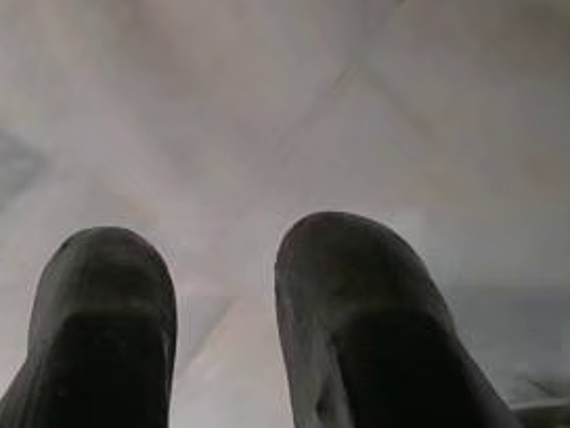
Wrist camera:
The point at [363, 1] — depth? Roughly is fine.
687 mm
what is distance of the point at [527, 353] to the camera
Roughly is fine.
670 mm
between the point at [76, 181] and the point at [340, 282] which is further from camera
The point at [76, 181]
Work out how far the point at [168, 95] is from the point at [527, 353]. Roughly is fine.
337 mm
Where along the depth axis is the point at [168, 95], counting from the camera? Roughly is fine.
663 mm
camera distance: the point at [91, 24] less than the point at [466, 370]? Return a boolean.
False
